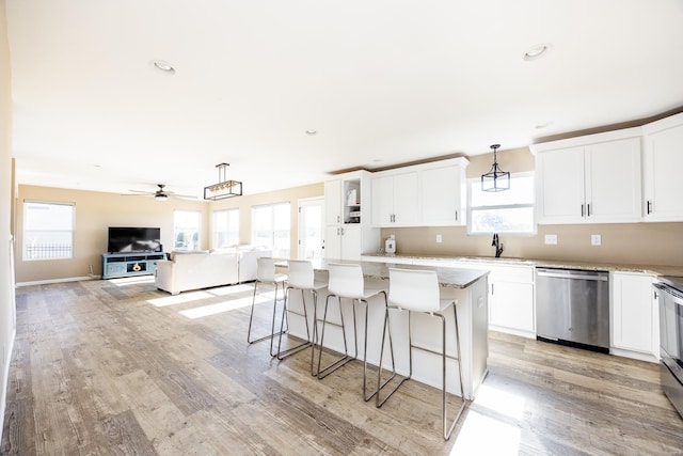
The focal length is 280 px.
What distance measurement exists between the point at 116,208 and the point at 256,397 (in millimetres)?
8483

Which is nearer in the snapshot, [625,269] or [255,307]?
[625,269]

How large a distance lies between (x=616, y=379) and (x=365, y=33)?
11.4ft

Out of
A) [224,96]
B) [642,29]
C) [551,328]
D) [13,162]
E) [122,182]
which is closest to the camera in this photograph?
[642,29]

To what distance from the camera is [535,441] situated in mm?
1750

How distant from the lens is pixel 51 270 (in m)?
7.08

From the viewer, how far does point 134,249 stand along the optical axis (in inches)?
321

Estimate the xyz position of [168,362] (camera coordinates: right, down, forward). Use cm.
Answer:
(-170, 132, 279)

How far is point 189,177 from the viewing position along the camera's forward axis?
6.11m

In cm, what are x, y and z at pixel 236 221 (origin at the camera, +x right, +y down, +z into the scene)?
(-339, -21, 913)

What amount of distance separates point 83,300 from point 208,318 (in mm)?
2990

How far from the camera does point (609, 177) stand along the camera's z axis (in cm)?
318

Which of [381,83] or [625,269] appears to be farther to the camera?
[625,269]

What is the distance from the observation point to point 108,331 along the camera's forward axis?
143 inches

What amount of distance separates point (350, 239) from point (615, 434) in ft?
12.5

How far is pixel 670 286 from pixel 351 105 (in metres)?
2.93

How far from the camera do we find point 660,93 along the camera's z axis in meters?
2.52

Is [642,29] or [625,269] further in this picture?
[625,269]

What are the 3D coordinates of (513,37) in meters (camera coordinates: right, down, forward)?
(1.09, -1.20, 1.80)

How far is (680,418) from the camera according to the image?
6.43 ft

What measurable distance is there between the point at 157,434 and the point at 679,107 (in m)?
5.25

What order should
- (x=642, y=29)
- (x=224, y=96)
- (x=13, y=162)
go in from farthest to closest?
(x=13, y=162) > (x=224, y=96) > (x=642, y=29)

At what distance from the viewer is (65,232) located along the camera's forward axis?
7.39 meters
